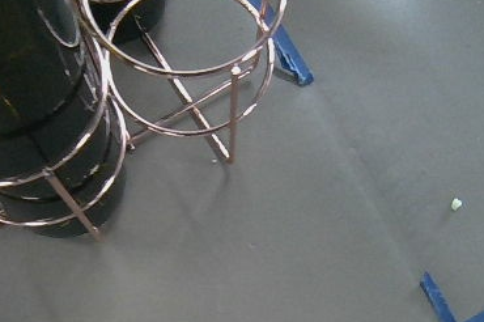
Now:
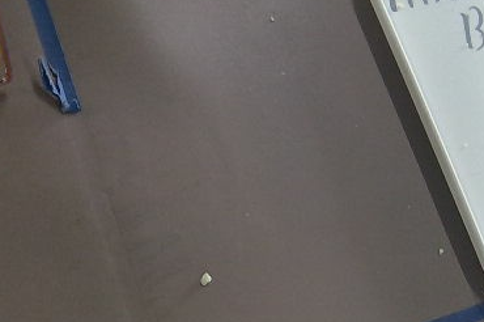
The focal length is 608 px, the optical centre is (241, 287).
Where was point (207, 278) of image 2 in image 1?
[457, 203]
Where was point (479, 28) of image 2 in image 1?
out of view
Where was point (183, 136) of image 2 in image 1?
[406, 82]
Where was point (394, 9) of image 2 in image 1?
out of view
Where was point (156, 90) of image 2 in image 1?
[372, 46]
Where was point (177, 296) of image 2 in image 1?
[434, 225]
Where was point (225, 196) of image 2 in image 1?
[455, 128]
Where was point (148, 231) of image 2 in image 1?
[396, 172]
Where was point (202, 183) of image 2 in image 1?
[432, 121]
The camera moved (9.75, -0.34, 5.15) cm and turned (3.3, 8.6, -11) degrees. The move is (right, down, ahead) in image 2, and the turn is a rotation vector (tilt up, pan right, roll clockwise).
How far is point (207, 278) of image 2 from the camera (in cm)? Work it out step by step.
Same point in image 1: (457, 203)
Lens distortion: small
With the camera's turn undone = (457, 203) rotated by (-3.3, -8.6, 11) degrees = (367, 273)
Disparity in x = 367 − 207 = 160 px
Pixels from centre = 367 − 241 = 126 px
Depth = (focal length × move right − pixels from centre × move ahead) / disparity = (608 × 9.75 − 126 × 5.15) / 160 = (5928 − 648.9) / 160 = 5279.1 / 160 = 33.0 cm
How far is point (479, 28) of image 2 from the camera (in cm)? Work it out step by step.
Same point in image 1: out of view, so can't triangulate
Estimated depth ≈ 41.1 cm
